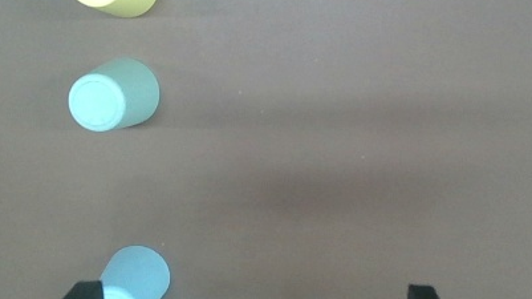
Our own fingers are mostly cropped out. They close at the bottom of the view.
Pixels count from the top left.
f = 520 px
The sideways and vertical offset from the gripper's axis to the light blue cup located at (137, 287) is 15.3 centimeters to the left and 17.2 centimeters down.
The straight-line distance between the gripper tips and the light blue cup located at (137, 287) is 42.9 centimeters.
